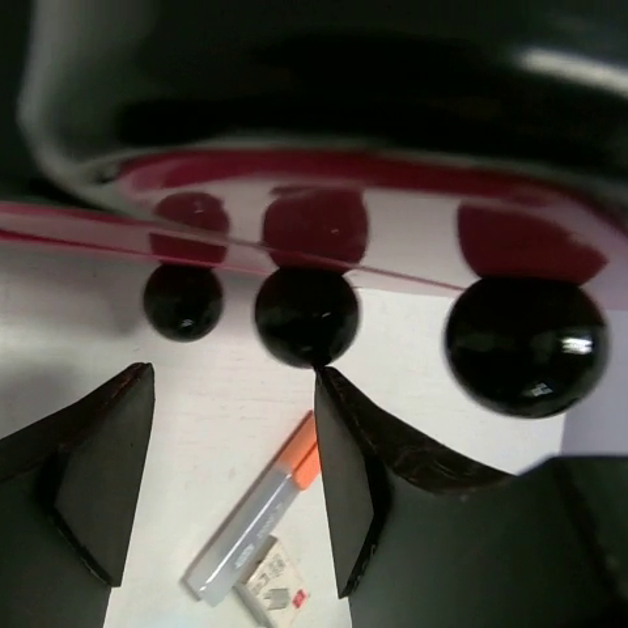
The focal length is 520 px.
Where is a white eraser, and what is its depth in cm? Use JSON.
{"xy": [270, 588], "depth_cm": 26.9}
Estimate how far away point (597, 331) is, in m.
0.093
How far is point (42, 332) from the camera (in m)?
0.190
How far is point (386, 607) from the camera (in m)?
0.075
